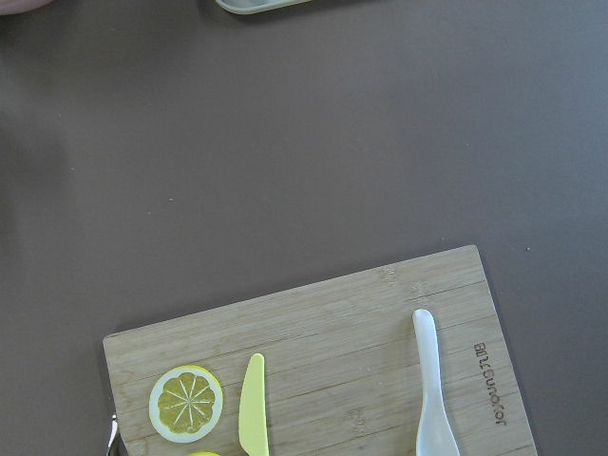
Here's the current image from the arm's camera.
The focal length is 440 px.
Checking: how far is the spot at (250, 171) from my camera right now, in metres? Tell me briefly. In camera coordinates, the spot at (250, 171) has a depth of 0.406m.
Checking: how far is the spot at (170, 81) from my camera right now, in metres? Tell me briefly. In camera coordinates, the spot at (170, 81) has a depth of 0.414m.
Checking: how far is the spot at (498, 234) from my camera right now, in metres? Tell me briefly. In camera coordinates, the spot at (498, 234) has a depth of 0.413m.
